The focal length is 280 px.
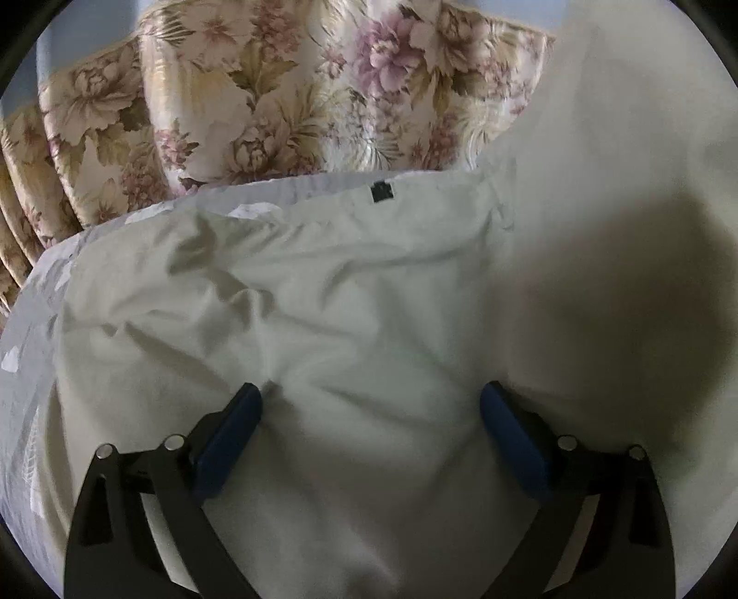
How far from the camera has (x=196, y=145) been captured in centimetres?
23.8

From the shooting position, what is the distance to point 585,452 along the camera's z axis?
5.7 cm

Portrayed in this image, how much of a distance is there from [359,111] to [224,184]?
0.643 ft

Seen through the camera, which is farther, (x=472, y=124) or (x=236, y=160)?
(x=472, y=124)

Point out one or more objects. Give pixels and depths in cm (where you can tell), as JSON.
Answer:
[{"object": "floral curtain", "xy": [277, 102], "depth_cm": 29.7}, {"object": "large cream-white garment", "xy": [323, 295]}, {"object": "small black label", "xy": [381, 191]}]

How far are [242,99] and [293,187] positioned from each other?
0.469 ft

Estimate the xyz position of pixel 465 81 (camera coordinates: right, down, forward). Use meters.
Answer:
(0.150, -0.345, 0.324)

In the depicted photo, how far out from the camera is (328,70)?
280 mm

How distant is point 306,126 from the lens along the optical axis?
353mm

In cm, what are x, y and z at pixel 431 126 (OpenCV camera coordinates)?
(9.3, -26.7, 36.4)

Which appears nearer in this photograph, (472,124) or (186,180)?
(186,180)

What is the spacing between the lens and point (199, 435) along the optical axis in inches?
2.78

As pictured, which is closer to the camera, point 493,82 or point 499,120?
point 493,82

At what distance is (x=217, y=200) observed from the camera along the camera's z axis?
25.6cm

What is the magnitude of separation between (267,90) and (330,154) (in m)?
0.144

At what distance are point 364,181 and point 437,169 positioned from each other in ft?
0.812

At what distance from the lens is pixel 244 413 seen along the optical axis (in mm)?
91

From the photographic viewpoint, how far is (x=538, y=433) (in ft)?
0.234
